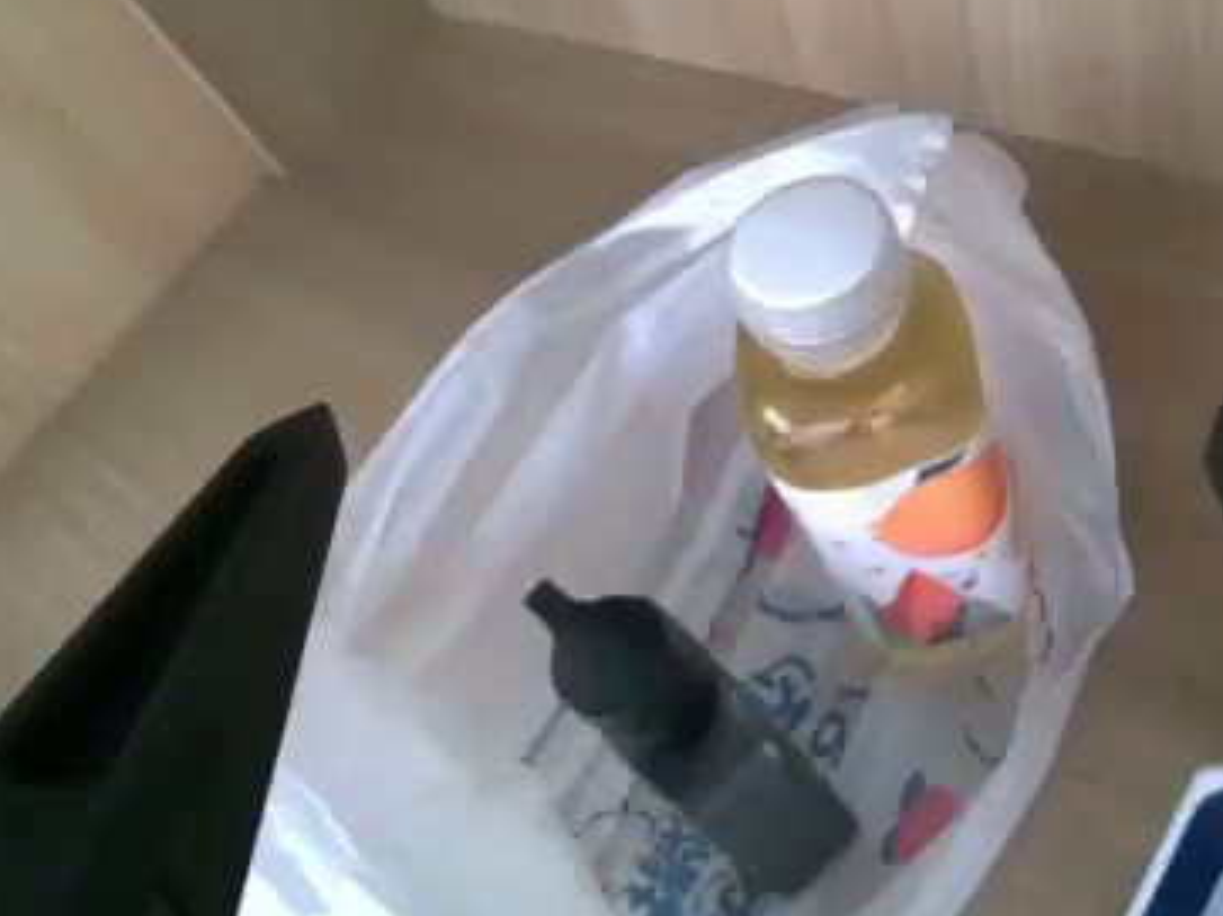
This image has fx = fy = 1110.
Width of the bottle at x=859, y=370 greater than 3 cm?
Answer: Yes.
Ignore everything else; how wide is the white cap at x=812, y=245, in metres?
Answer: Maybe 0.039 m.
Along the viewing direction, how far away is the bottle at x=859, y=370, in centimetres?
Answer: It's 26.3 cm away.
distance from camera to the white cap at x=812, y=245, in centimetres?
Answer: 25.1 cm.
